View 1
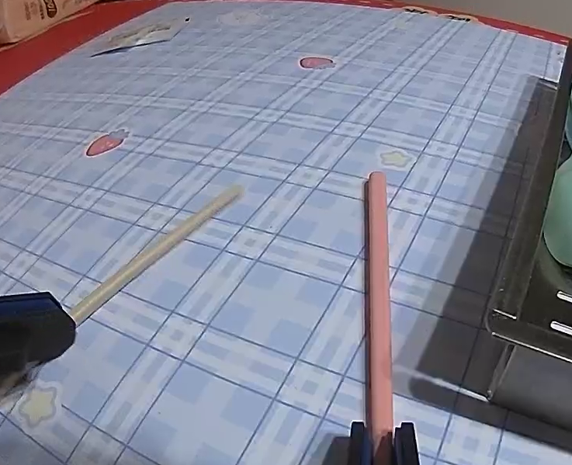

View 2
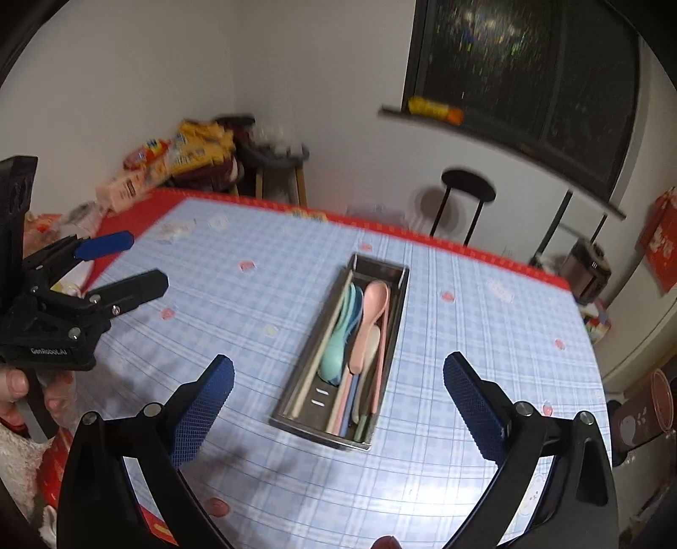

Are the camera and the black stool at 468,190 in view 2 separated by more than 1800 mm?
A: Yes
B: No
B
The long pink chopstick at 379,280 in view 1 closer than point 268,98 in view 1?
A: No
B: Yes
B
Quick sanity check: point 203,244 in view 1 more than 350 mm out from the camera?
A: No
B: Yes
A
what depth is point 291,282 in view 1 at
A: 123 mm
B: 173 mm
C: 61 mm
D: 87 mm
B
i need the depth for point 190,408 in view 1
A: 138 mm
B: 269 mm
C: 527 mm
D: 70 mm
A
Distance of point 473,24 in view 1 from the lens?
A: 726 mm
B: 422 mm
B
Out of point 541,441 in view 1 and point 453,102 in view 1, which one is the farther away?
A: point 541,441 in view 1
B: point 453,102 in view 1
B
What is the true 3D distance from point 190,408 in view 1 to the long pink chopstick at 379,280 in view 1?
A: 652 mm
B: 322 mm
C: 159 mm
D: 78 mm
D
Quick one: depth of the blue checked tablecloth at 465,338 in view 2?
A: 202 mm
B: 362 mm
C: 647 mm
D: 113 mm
B
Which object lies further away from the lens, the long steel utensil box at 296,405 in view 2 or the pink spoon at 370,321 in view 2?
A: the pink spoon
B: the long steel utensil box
A
